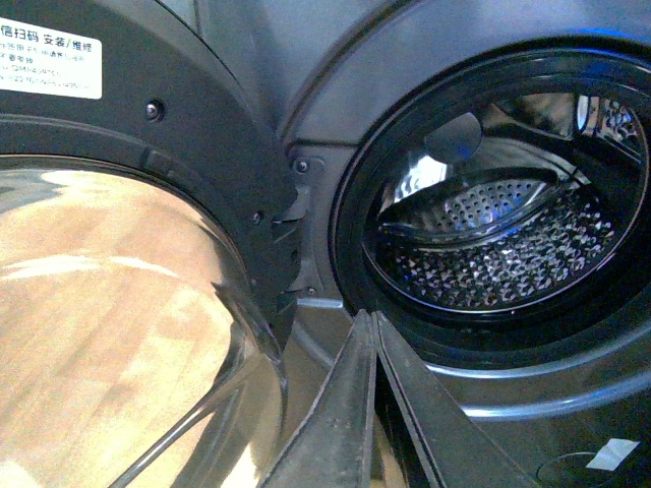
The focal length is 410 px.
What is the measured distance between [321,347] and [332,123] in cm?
27.0

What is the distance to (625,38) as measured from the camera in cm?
28.4

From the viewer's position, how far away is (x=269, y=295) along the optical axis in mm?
360

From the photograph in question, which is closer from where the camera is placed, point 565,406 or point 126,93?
point 126,93

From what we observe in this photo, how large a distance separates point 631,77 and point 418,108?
0.514ft

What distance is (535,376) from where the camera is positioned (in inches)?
19.27

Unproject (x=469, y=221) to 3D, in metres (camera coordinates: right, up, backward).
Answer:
(0.308, 0.061, -0.863)

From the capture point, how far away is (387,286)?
53.1 centimetres

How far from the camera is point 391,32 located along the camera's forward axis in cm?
28.6

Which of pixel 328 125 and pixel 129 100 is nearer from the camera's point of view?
pixel 129 100

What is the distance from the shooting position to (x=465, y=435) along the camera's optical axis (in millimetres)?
63

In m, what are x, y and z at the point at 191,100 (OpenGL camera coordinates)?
(-0.073, 0.082, -0.221)

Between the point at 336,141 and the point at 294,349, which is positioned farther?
the point at 294,349

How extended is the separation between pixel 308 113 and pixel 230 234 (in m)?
0.119

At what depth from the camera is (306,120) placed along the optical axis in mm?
328

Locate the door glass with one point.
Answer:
[113,337]

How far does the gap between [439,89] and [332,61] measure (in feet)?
0.281

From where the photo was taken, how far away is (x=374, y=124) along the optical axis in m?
0.331
